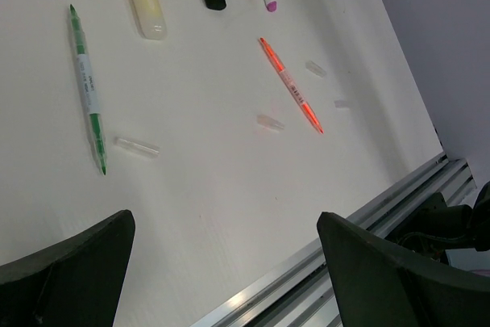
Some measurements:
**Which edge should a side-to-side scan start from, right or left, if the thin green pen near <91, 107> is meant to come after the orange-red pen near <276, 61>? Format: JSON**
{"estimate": "right"}

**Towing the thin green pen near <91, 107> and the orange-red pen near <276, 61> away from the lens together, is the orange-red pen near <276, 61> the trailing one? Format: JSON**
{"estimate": "no"}

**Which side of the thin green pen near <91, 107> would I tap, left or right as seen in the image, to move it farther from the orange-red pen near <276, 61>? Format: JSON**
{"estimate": "right"}

